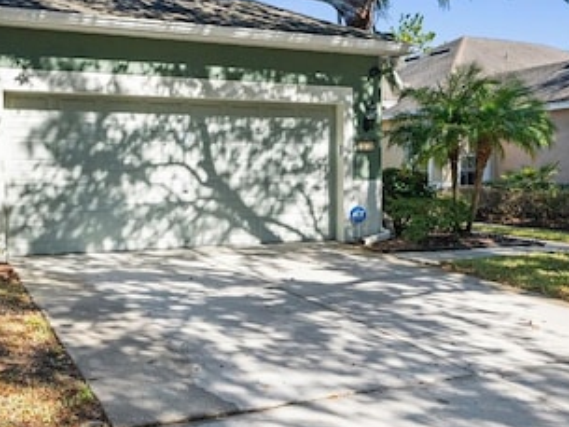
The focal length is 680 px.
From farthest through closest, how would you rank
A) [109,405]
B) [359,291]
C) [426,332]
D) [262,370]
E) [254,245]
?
1. [254,245]
2. [359,291]
3. [426,332]
4. [262,370]
5. [109,405]

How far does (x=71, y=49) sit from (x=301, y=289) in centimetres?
455

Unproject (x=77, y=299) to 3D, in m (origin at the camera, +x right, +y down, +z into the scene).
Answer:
(-1.93, 0.79, 6.27)

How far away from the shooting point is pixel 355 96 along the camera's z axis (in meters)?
10.6

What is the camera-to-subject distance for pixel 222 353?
4.74 meters

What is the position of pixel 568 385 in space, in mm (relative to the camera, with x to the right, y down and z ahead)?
(1730, 1044, 4244)

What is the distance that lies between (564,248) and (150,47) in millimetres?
6885

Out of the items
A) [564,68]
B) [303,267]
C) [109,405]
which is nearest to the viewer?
[109,405]

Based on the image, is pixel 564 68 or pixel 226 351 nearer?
pixel 226 351

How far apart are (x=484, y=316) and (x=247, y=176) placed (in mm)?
5040

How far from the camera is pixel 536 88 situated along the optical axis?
1997cm

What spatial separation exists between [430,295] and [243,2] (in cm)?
655

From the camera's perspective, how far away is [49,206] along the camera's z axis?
29.4 feet

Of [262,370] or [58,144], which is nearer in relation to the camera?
[262,370]

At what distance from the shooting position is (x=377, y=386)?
414cm

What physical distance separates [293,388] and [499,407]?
3.80 feet

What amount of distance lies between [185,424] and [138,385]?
624 mm

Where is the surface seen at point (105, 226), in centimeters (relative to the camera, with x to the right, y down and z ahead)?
(-249, 18, 934)

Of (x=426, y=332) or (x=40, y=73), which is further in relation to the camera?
(x=40, y=73)

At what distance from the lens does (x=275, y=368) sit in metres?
4.44

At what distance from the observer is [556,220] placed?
1493cm

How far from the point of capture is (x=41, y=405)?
3.65 m

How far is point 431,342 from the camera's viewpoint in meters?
5.17
